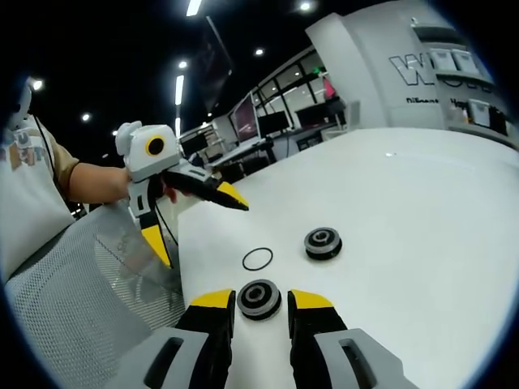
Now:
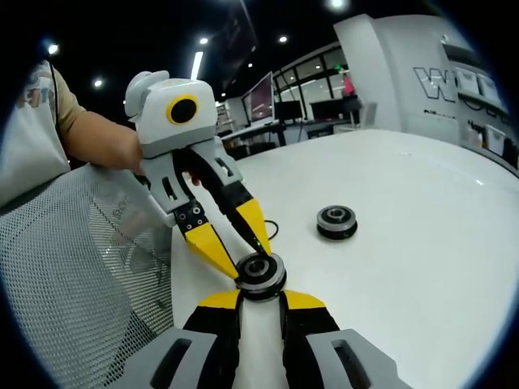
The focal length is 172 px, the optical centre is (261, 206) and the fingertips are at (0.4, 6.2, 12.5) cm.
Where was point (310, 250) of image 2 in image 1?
[302, 272]
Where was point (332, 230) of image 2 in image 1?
[319, 253]
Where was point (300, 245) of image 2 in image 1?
[292, 269]
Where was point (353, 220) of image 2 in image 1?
[337, 240]
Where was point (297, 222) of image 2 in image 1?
[288, 246]
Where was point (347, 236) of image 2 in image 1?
[334, 254]
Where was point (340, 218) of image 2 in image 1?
[325, 240]
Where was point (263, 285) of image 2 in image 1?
[261, 308]
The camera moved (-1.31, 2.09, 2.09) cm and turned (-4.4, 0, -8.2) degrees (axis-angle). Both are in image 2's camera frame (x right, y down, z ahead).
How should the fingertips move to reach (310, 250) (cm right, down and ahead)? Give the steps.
In image 1: (302, 272)
Lens distortion: small
Corrected for the turn = (302, 272) rotated by (4.4, 0, 8.2) degrees = (292, 262)
Disparity in x = 292 - 310 = -18 px
Pixels from centre = 292 - 261 = 31 px
Depth = (focal length * move right - pixels from centre * move ahead) / disparity = (172 * (-1.31) - 31 * 2.09) / (-18) = (-225.32 - 64.79) / (-18) = -290.11 / (-18) = 16.1 cm
Right of the camera: about 4.9 cm
Down from the camera: about 4.4 cm
From the fingertips = (right, down, depth) - fingertips = (4.9, 4.4, 16.1) - (0.4, 6.2, 12.5) = (4.5, -1.8, 3.6) cm
Between the fingers? no
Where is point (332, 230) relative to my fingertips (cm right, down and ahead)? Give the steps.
In image 1: (319, 253)
Lens distortion: too large to triangulate
Estimated depth: about 15.1 cm
Right of the camera: about 6.7 cm
Down from the camera: about 2.3 cm
From the fingertips = (right, down, depth) - fingertips = (6.7, 2.3, 15.1) - (0.4, 6.2, 12.5) = (6.3, -3.9, 2.6) cm
Between the fingers? no
